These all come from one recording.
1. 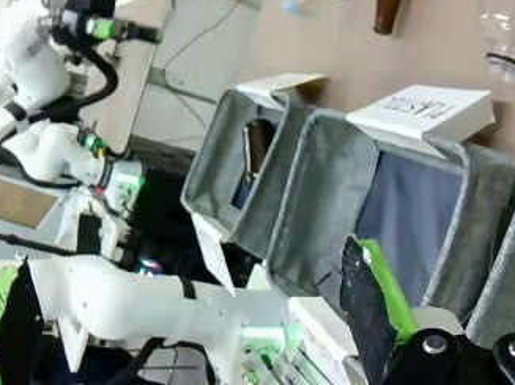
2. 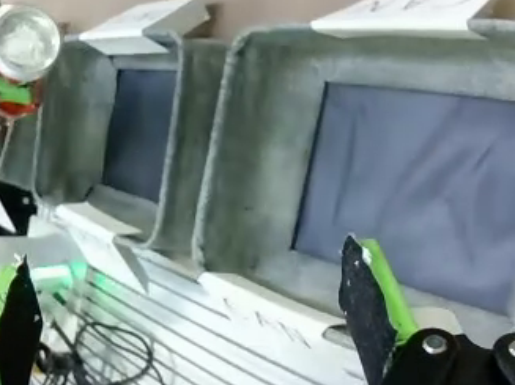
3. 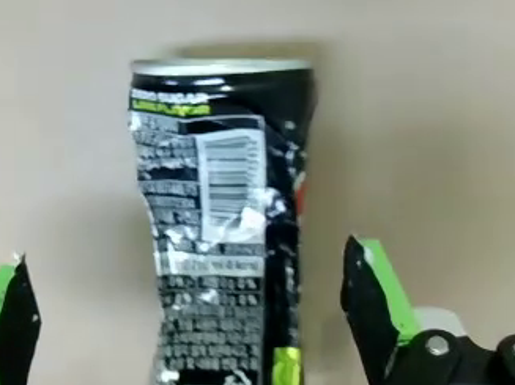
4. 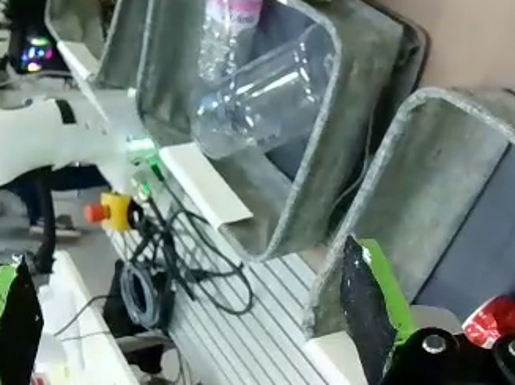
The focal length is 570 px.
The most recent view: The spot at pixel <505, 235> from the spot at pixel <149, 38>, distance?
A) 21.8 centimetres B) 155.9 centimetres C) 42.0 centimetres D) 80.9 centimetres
C
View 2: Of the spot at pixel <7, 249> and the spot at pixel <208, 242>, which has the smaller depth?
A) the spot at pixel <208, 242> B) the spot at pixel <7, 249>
A
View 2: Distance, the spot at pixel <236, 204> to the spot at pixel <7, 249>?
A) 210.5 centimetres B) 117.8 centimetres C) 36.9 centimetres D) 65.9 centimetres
D
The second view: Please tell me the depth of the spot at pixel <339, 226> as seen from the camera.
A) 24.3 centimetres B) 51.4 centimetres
B
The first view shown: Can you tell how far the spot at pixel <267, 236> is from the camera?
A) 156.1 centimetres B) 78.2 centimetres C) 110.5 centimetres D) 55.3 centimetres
B
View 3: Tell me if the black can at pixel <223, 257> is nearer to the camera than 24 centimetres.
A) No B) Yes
B
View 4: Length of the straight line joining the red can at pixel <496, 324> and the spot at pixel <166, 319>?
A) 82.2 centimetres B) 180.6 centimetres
A
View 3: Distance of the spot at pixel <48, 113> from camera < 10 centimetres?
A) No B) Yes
A
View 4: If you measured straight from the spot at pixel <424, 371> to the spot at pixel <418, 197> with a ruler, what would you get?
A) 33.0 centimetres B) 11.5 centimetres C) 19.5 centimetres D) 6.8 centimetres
A
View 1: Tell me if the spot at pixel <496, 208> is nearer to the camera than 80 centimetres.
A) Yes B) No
A
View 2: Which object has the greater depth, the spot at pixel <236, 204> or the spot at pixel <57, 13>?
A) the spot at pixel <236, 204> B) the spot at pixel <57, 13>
B
